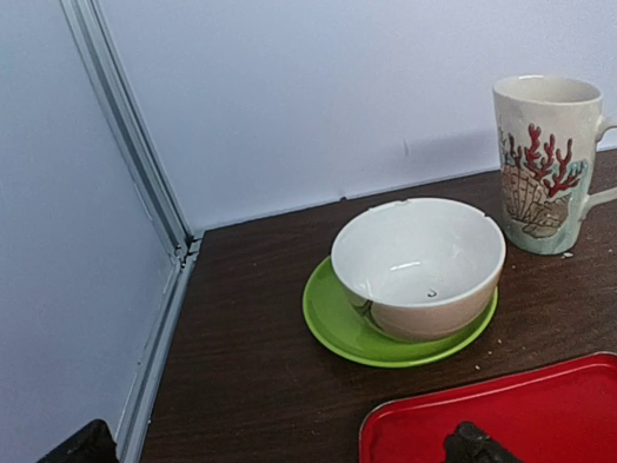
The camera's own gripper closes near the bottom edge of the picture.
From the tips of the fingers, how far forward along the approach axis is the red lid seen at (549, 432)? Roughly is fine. 5 centimetres.
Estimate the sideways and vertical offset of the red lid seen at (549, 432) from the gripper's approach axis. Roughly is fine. 16 centimetres right, then 9 centimetres down.
